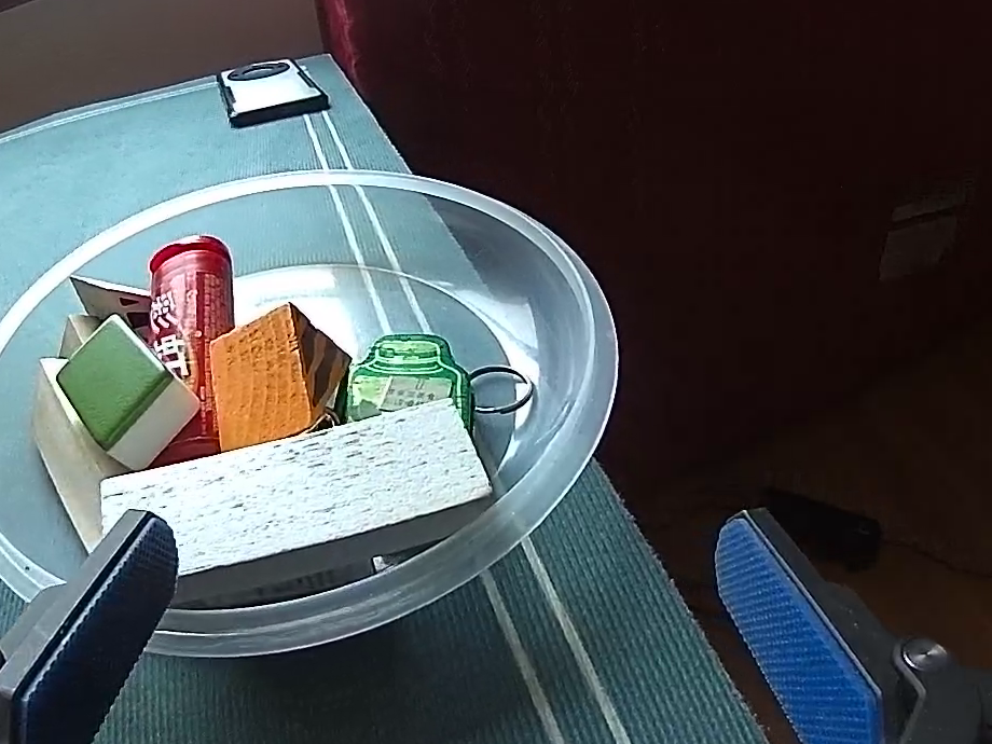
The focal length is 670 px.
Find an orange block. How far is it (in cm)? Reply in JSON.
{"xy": [281, 369], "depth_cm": 17.5}
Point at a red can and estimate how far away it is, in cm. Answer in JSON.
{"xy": [191, 271], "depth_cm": 22.1}
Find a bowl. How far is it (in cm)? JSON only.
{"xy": [371, 251], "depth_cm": 30.6}
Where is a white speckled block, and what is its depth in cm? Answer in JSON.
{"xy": [263, 514], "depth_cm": 13.8}
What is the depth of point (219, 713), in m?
0.14
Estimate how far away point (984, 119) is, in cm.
83.7
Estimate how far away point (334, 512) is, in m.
0.14
